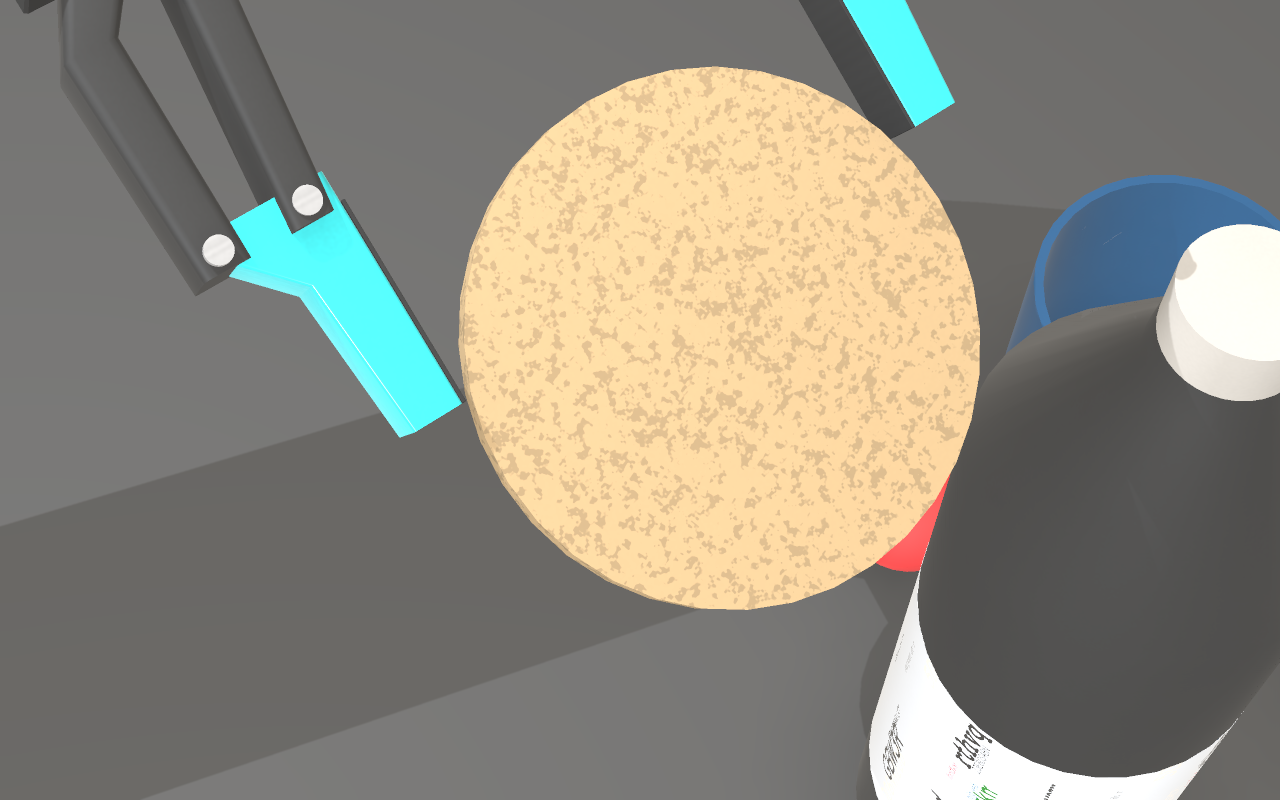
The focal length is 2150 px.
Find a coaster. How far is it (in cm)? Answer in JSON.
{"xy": [719, 339], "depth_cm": 34.0}
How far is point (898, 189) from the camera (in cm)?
35.1
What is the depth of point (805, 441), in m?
0.34
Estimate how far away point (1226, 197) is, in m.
0.67
